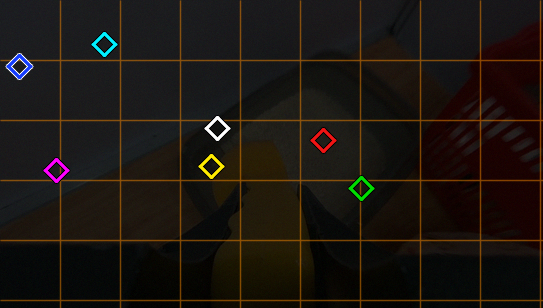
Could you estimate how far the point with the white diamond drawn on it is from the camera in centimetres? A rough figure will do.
roughly 43 cm

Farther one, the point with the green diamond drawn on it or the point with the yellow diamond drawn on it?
the point with the green diamond drawn on it

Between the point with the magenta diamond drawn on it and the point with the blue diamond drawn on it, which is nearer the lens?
the point with the blue diamond drawn on it

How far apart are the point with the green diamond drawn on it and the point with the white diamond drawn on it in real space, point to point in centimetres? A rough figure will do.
roughly 26 cm

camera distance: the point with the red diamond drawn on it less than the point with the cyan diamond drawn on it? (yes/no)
no

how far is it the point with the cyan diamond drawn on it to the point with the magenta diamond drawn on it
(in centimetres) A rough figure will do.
roughly 22 cm

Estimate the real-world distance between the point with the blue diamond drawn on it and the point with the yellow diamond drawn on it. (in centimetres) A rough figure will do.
roughly 23 cm

